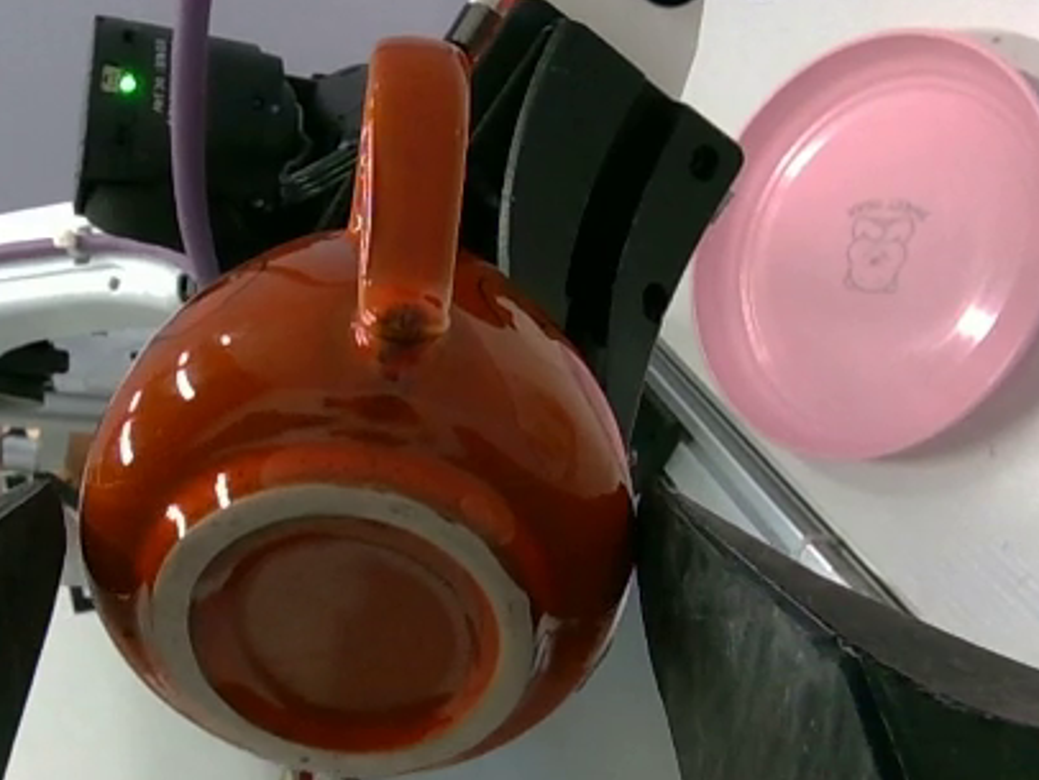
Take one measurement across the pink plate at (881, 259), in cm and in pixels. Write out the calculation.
Real size ≈ 19.4 cm
Edge pixels: (805, 454), (966, 42)
Apparent size = √((966 - 805)² + (454 - 42)²) = 442 px
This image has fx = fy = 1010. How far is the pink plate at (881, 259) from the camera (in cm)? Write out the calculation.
Depth = focal length · real size / apparent size = 1010 · 19.4 / 442 = 44.3 cm
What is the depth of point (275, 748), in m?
0.141
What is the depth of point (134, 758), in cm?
285.6
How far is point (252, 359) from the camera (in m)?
0.129
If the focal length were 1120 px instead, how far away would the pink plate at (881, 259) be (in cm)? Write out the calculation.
Depth = focal length · real size / apparent size = 1120 · 19.4 / 442 = 49.2 cm
